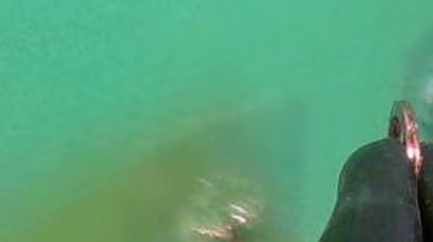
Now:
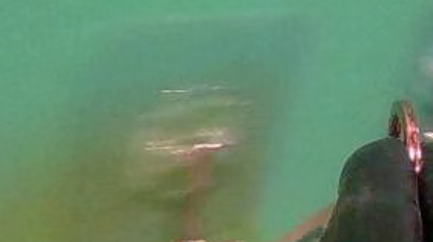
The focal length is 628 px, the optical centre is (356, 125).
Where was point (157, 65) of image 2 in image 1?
[182, 169]
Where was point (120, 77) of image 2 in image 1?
[154, 187]
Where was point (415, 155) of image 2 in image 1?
on the gripper
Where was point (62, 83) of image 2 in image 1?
[109, 205]
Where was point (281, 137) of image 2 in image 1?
[301, 194]
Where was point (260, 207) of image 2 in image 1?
out of view
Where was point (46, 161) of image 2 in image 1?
out of view
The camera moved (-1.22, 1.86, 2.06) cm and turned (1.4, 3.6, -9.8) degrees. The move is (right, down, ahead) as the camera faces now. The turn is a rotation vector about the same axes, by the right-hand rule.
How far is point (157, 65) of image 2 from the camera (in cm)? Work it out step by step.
Match in image 1: (182, 169)
Lens distortion: small
With the camera's turn undone = (182, 169) rotated by (-1.4, -3.6, 9.8) degrees = (132, 151)
Disparity in y = 151 - 65 = 86 px
Pixels from centre = 151 - 125 = 26 px
Depth = (focal length · move down - pixels from centre · move ahead) / disparity = (628 · 1.86 - 26 · 2.06) / 86 = (1168.08 - 53.56) / 86 = 1114.52 / 86 = 13.0 cm
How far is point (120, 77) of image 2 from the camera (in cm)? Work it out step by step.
Match in image 1: (154, 187)
Lens distortion: small
With the camera's turn undone = (154, 187) rotated by (-1.4, -3.6, 9.8) degrees = (100, 164)
Disparity in y = 164 - 77 = 87 px
Pixels from centre = 164 - 125 = 39 px
Depth = (focal length · move down - pixels from centre · move ahead) / disparity = (628 · 1.86 - 39 · 2.06) / 87 = (1168.08 - 80.34) / 87 = 1087.74 / 87 = 12.5 cm
